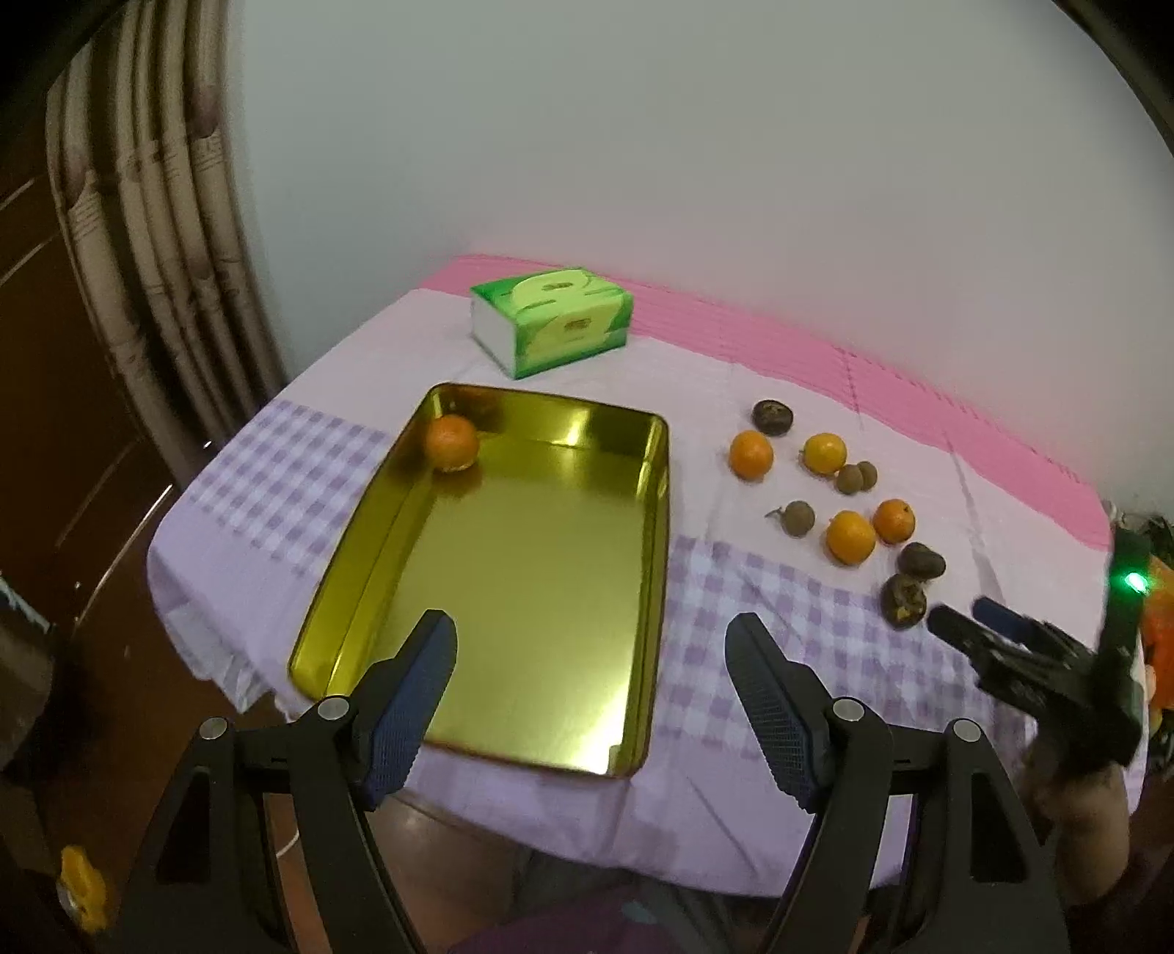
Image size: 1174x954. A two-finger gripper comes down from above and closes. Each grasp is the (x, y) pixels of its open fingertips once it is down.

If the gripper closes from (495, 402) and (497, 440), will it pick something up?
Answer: Yes

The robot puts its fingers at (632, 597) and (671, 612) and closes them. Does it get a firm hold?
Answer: Yes

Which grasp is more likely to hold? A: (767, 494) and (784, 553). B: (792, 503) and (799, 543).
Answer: B

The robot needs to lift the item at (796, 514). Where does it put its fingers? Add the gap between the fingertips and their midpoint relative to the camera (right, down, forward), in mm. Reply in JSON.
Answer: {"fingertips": [[795, 556], [795, 492]], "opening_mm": 65, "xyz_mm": [158, 20, 320]}

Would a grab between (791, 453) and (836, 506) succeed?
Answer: No

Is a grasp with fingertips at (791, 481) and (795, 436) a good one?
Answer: No

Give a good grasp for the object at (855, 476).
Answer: [[798, 443], [876, 495]]

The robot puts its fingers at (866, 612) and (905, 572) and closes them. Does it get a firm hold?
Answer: No

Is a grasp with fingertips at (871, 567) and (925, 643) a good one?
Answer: Yes

